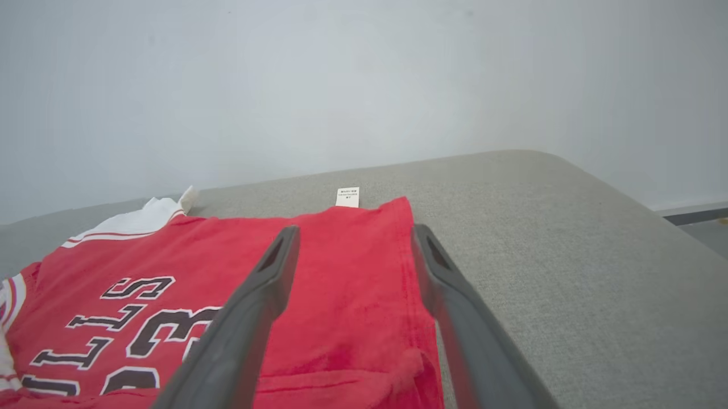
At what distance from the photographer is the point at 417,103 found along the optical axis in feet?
1.79

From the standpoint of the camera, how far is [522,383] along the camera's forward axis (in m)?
0.06

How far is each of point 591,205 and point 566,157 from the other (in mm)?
392

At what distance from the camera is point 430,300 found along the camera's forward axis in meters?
0.09

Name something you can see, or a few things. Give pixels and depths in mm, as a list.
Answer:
- garment (143, 250): 283 mm

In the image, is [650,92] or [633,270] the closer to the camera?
[633,270]

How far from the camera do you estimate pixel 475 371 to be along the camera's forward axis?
61 millimetres

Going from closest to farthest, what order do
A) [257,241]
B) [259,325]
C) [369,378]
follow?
[259,325]
[369,378]
[257,241]

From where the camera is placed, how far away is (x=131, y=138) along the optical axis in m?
0.57

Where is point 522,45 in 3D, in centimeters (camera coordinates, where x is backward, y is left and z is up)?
(-49.6, -28.4, 32.7)

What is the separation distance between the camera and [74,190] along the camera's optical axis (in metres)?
0.62

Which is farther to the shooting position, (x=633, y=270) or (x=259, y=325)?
(x=633, y=270)

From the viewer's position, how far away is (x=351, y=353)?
0.17 m

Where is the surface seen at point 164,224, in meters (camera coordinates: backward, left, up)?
(-0.319, 0.235, 0.000)

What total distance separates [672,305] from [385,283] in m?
0.20

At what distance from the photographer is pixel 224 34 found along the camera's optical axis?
0.48 m

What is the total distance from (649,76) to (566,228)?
535mm

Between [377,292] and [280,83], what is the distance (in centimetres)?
48.0
